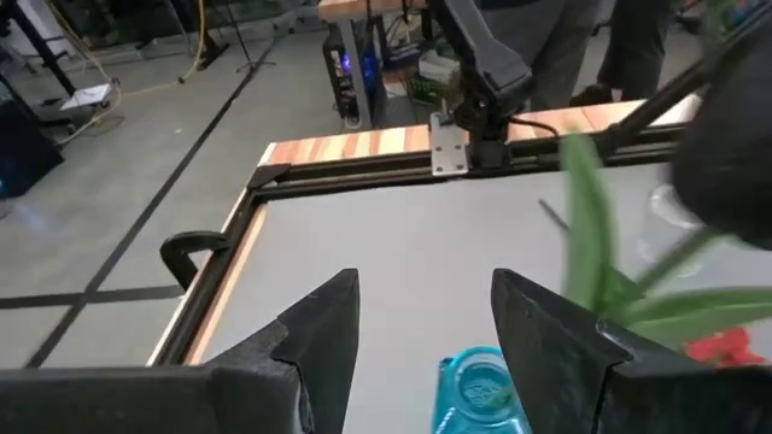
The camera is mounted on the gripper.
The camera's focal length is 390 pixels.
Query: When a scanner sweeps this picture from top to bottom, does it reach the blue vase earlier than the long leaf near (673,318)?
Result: no
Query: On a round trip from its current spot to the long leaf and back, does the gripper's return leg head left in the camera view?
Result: yes
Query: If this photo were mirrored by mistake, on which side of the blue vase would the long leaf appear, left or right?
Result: left
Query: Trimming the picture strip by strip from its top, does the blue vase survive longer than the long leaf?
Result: yes
